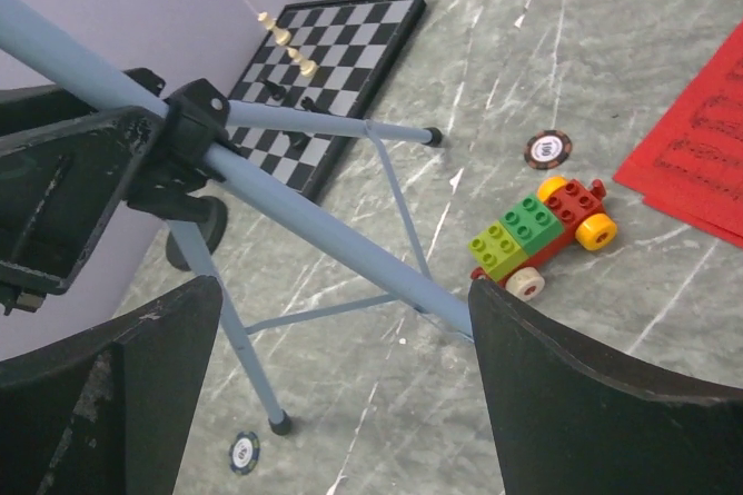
Input: How far sideways must you move the gripper to be aligned with the black clamp near (174, 172)? Give it in centimetres. No need to be exact.
Output: Left 8 cm
Input: Quick check: the dark round chip near (547, 149) or the block toy near (557, 217), which is closer to the claw?
Output: The block toy
Input: How far ahead of the fingertips is the black clamp near (174, 172), measured along the gripper's pointing direction? Give it in centimetres. No need to be exact.
Output: ~8 cm
